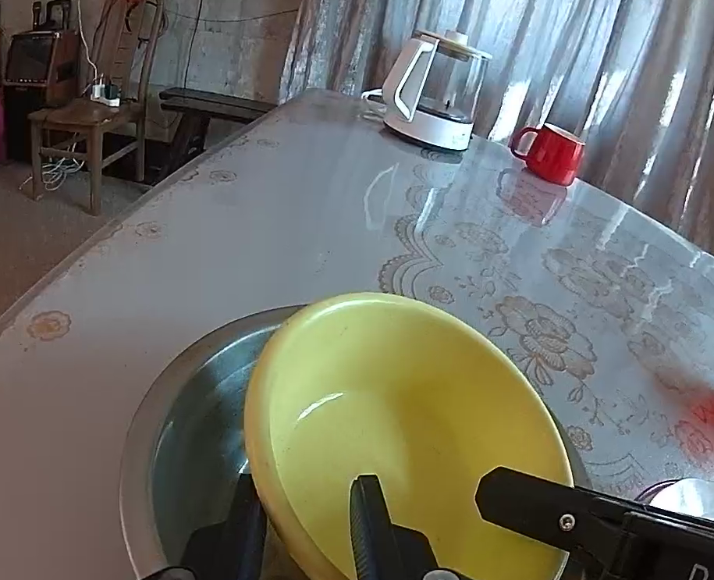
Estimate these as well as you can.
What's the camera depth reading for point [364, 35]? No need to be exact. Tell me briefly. The picture puts point [364, 35] at a depth of 1.7 meters.
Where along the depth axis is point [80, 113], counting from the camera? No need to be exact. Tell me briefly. Point [80, 113] sits 1.7 meters from the camera.
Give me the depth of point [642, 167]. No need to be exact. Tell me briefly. Point [642, 167] is at a depth of 1.6 meters.
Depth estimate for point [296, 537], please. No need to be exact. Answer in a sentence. In this image, the depth of point [296, 537] is roughly 0.1 meters.
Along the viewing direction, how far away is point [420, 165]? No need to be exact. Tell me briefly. The distance from the camera to point [420, 165] is 0.6 meters.
